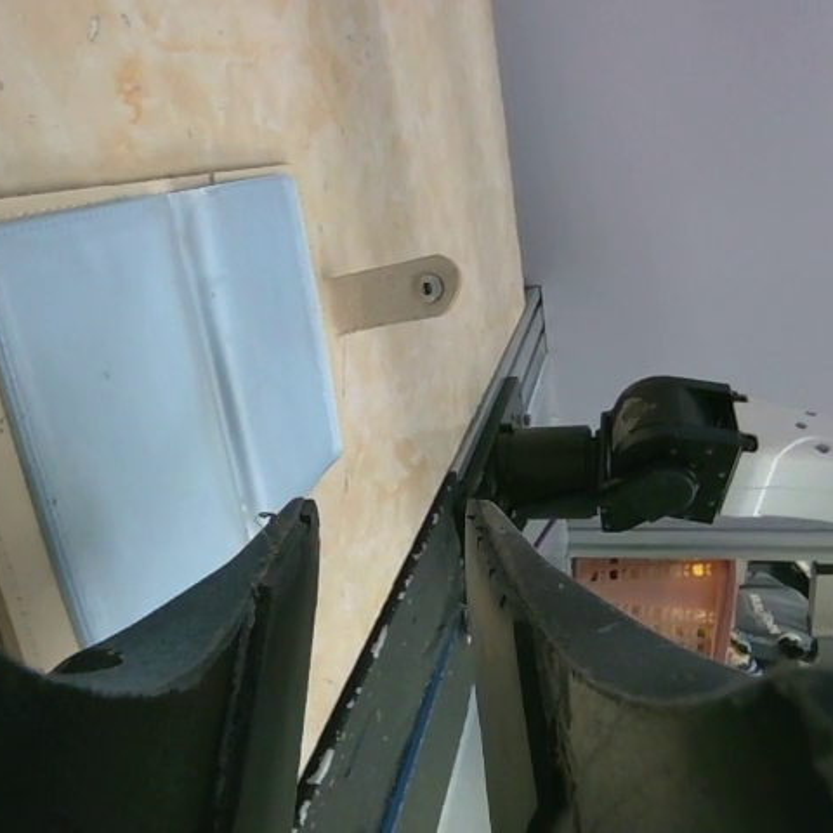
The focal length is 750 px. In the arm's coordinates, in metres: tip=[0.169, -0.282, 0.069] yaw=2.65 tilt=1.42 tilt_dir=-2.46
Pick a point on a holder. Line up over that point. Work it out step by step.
Holder: pixel (148, 382)
Spot straight below the gripper: (155, 526)
Gap right in the image: about -0.011 m
Gap up in the image: about 0.031 m
Image right, in the arm's axes = (cos(yaw), sin(yaw)) = (cos(2.65), sin(2.65)) = (-0.882, 0.472)
Image up, in the arm's axes = (-sin(yaw), cos(yaw)) = (-0.472, -0.882)
Move = gap right * image right + gap up * image up = -0.011 * (-0.882, 0.472) + 0.031 * (-0.472, -0.882) = (-0.005, -0.033) m
Goal = tip + move = (0.169, -0.282) + (-0.005, -0.033) = (0.164, -0.315) m
Length of the move = sqrt((-0.005)^2 + (-0.033)^2) = 0.033 m
Lined up before the move (within 0.02 m)? 0.033 >= 0.02, so no
